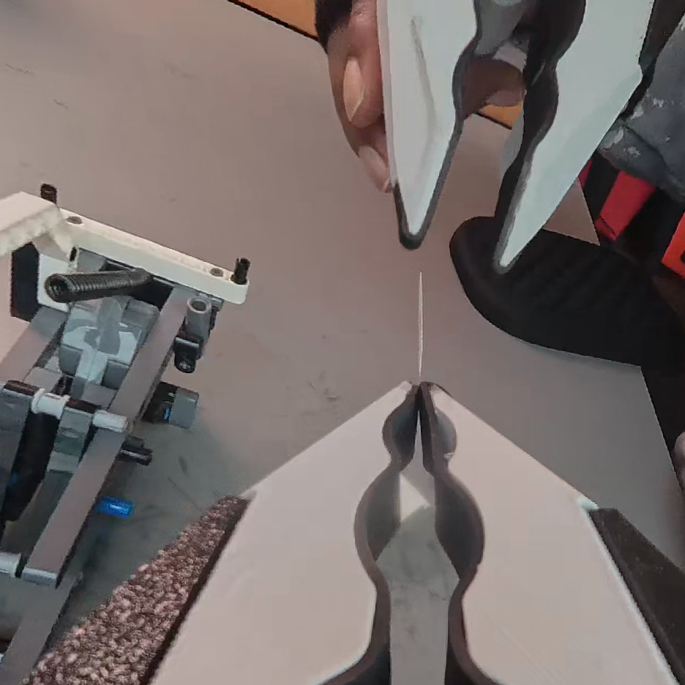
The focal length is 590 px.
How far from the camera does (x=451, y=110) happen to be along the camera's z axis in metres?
0.150

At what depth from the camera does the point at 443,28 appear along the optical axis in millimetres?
154

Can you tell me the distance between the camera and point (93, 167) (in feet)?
1.219

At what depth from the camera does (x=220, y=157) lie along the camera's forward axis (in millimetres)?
426

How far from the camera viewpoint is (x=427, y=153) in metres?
0.150

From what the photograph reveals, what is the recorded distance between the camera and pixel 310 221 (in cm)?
40.2

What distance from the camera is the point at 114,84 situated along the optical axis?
45.2 centimetres
